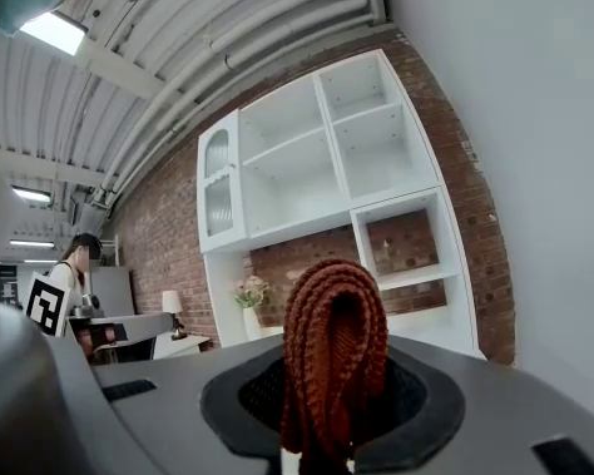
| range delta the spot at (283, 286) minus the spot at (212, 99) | -30 centimetres. |
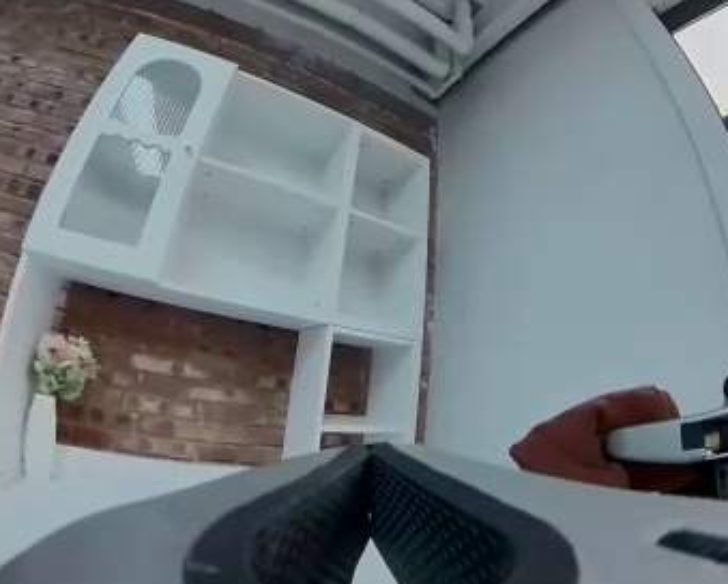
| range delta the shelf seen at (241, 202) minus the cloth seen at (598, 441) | 69 centimetres. |
